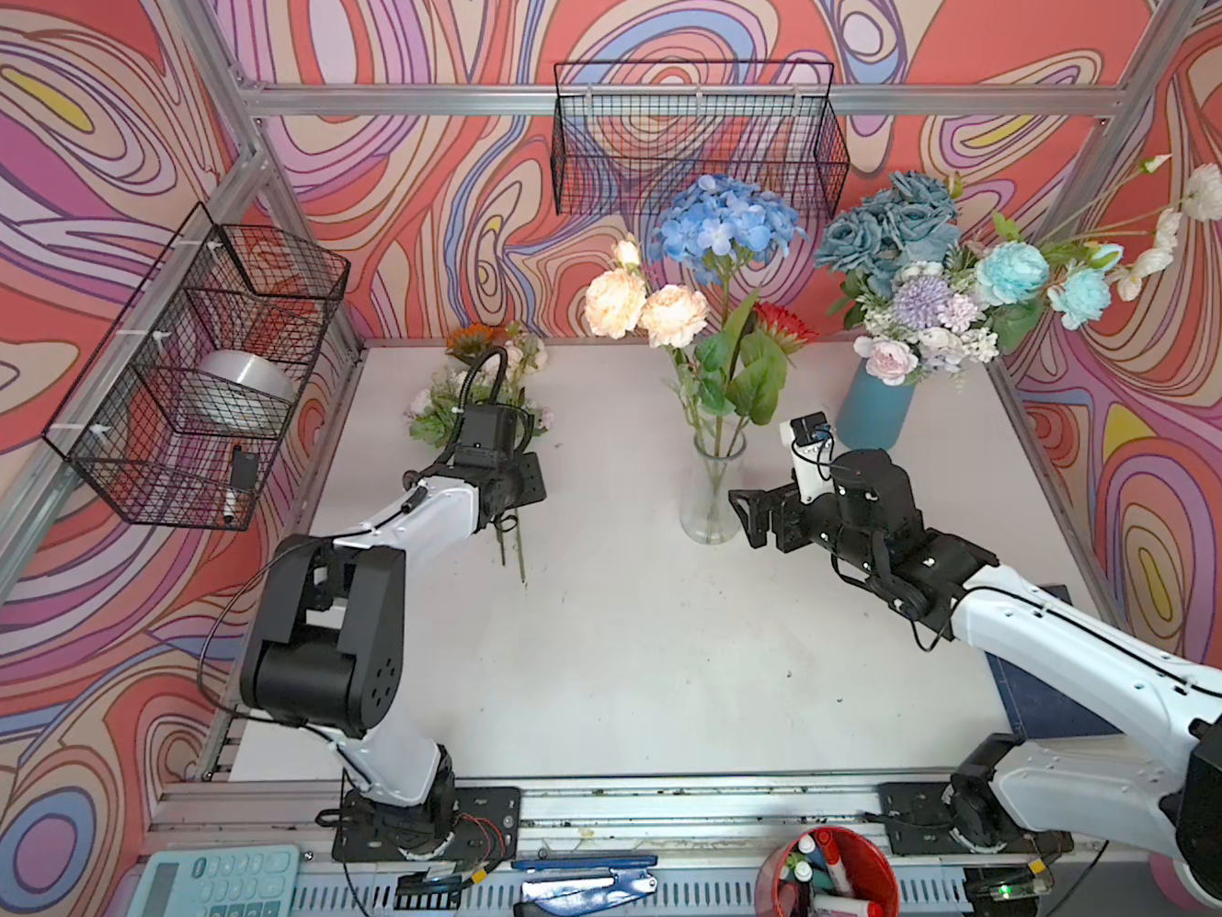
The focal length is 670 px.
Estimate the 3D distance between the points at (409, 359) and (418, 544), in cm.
77.0
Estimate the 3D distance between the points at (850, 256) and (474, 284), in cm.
65.8
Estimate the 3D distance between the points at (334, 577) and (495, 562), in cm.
45.3
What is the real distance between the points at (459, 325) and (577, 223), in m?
0.309
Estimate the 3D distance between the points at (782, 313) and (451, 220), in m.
0.601
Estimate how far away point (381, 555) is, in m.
0.488
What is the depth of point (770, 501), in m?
0.735
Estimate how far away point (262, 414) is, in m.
0.739
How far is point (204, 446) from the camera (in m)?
0.763
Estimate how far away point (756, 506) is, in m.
0.727
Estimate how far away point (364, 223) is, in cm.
108.4
